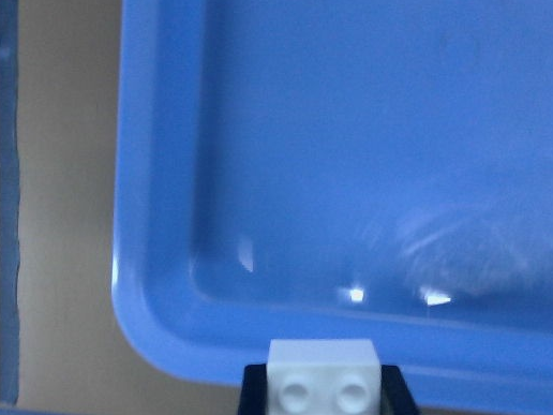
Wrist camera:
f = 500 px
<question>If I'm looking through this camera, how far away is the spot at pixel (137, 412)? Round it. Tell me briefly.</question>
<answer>Somewhere near 24 cm.</answer>
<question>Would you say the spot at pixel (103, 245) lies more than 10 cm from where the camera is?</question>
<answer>yes</answer>
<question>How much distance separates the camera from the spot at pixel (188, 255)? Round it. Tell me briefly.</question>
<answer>About 22 cm from the camera.</answer>
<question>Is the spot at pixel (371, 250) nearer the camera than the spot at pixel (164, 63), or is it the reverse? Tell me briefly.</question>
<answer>Looks like the spot at pixel (164, 63).</answer>
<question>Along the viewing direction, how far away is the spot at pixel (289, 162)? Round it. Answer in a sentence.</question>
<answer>It's roughly 21 cm from the lens.</answer>
